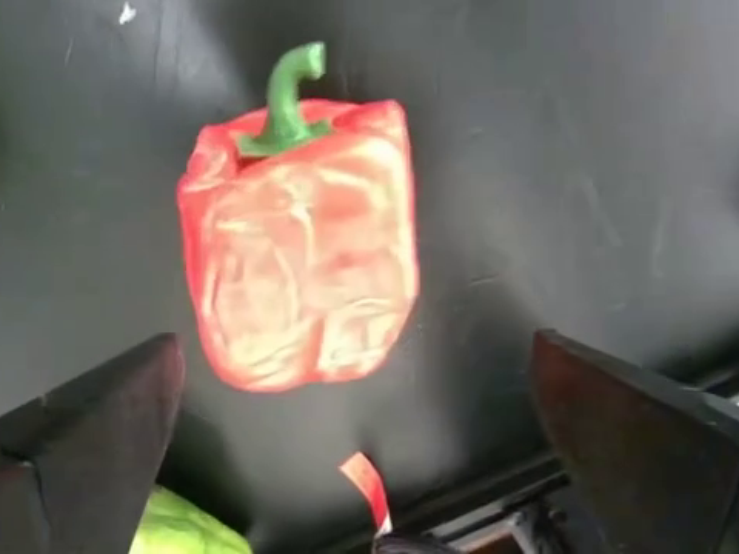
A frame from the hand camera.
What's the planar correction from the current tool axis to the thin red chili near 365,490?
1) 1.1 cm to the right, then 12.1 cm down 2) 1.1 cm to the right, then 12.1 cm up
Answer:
1
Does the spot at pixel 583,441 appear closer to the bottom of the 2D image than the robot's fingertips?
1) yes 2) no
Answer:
1
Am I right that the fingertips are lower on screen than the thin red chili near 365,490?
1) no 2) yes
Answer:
1
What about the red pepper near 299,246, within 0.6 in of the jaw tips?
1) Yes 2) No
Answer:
2
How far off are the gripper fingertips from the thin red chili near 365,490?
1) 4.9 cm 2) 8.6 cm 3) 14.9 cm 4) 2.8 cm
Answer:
3
